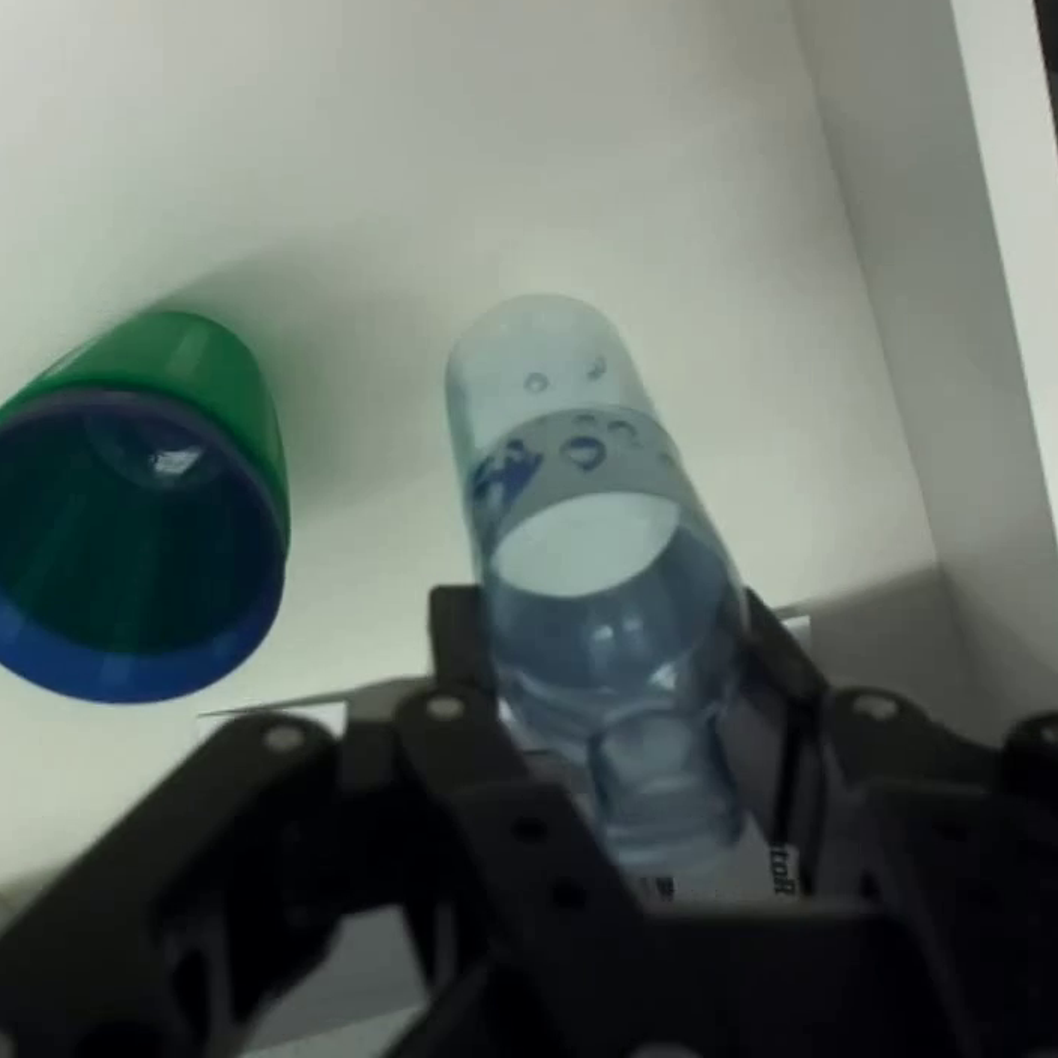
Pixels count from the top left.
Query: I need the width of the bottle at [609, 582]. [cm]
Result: I'd put it at 3.4 cm.
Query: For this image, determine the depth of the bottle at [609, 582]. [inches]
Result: It's 5.8 in away.
